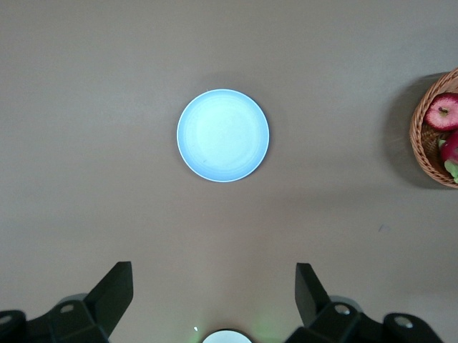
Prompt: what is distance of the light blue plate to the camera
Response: around 61.4 centimetres

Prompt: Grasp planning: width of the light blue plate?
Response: around 20.0 centimetres

